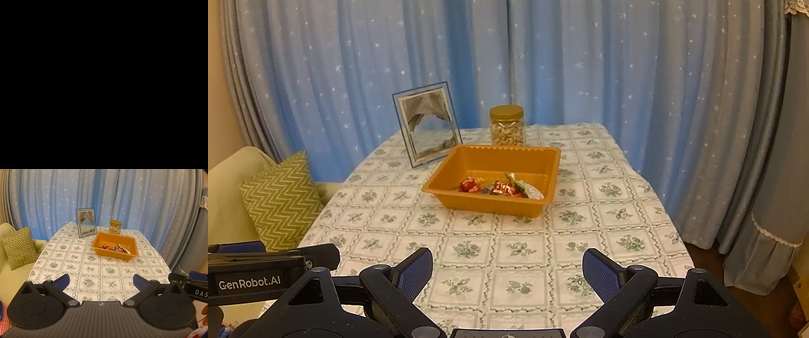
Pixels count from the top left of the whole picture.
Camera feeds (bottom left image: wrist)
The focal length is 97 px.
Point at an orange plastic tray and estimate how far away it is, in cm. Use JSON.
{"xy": [128, 238], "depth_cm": 67.8}
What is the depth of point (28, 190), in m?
0.730
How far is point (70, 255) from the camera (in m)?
0.562
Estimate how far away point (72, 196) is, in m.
0.845
